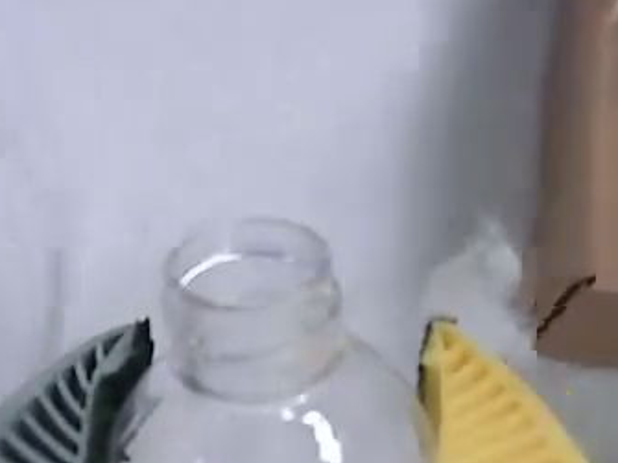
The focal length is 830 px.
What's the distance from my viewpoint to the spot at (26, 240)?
Close to 25.0 centimetres.
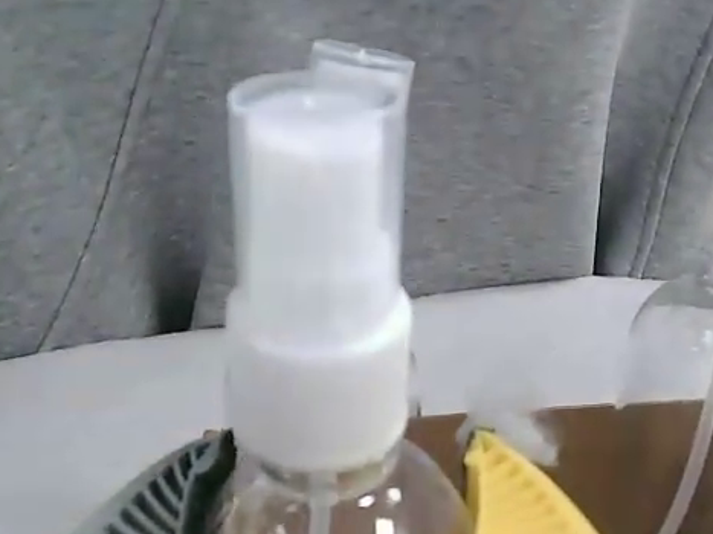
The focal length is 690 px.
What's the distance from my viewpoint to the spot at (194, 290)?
Close to 36.5 centimetres.
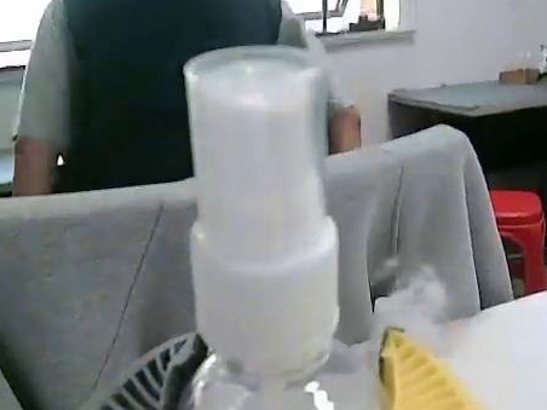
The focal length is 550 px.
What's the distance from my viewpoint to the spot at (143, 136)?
Close to 80.3 centimetres.
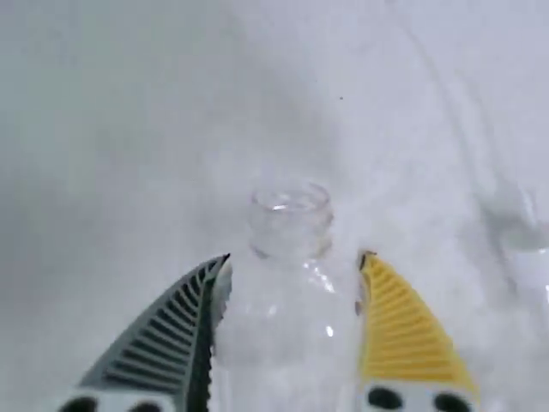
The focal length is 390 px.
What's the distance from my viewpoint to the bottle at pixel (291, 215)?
Close to 15.3 centimetres.
